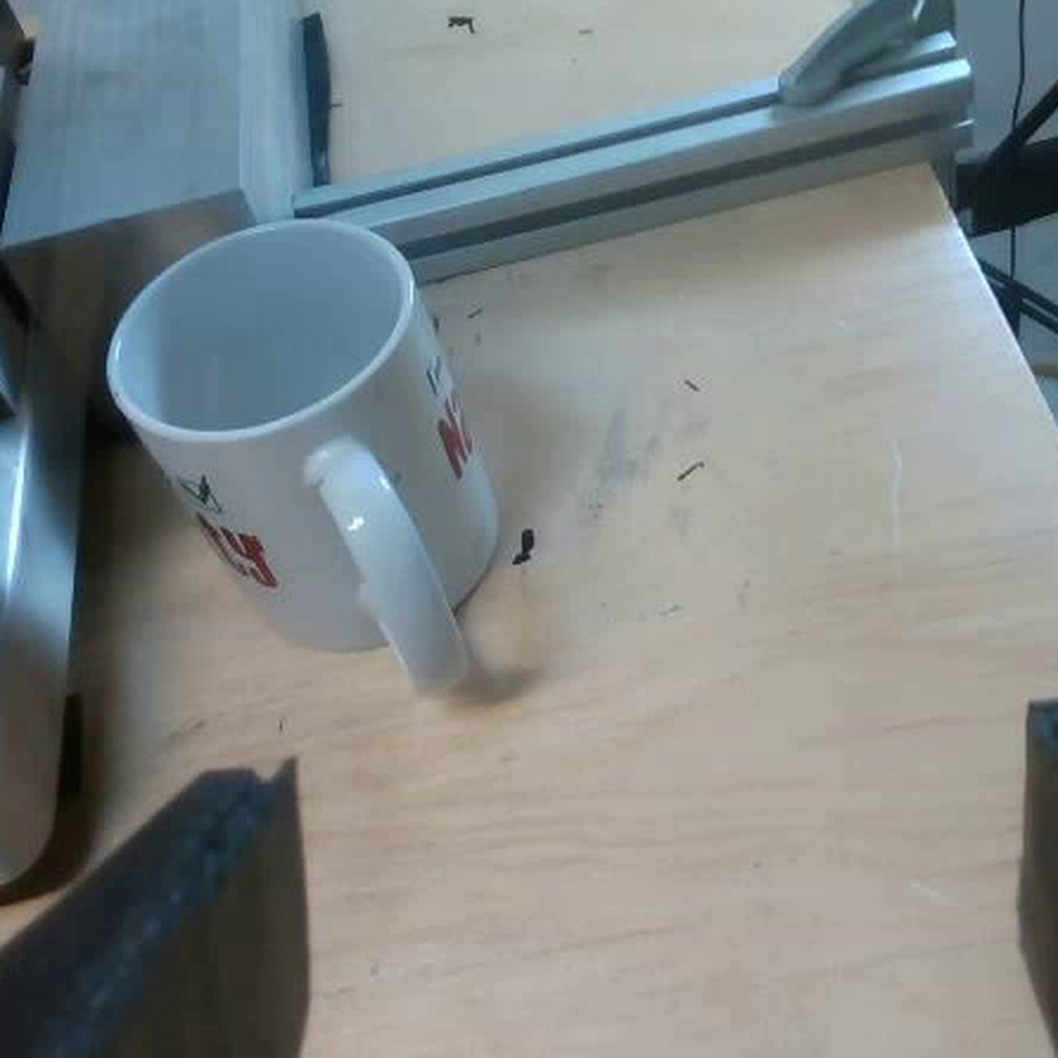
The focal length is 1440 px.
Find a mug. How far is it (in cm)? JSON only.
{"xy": [278, 375], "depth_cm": 42.6}
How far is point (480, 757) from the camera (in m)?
0.39
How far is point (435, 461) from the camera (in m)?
0.39
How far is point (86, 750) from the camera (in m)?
0.42
